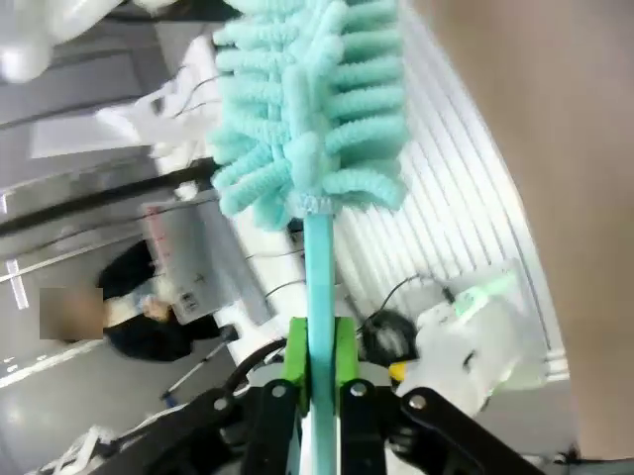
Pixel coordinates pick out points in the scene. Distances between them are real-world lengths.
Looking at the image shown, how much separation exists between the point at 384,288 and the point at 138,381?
202.4cm

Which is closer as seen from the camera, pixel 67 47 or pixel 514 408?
pixel 514 408

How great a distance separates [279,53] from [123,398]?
2462 millimetres

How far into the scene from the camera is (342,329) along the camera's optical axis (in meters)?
0.131

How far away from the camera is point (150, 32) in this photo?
3.324 metres

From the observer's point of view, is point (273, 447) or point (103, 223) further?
point (103, 223)

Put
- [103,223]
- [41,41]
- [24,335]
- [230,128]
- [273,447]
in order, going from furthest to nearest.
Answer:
1. [103,223]
2. [24,335]
3. [41,41]
4. [230,128]
5. [273,447]

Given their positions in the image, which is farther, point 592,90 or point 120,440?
point 120,440

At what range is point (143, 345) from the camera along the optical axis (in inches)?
58.75

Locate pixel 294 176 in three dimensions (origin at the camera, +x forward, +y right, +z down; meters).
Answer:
(0.100, -0.006, -0.019)

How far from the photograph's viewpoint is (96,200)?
0.372m

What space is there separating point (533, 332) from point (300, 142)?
1.827 ft

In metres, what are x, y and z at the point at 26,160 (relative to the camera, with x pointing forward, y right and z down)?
(2.424, -2.645, -0.764)

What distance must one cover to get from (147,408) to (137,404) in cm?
7.1

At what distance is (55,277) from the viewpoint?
2.184m

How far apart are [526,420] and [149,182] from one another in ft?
4.794

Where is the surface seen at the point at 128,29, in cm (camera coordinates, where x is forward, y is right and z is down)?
(315.1, -214.9, -245.6)

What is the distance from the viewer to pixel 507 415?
1.180 metres

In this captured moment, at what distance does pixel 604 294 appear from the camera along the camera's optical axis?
0.968 feet

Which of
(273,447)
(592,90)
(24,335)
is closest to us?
(273,447)

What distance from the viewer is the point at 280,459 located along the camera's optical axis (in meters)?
0.075

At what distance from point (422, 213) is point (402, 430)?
56.5 centimetres

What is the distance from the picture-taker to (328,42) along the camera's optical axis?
8.7 centimetres
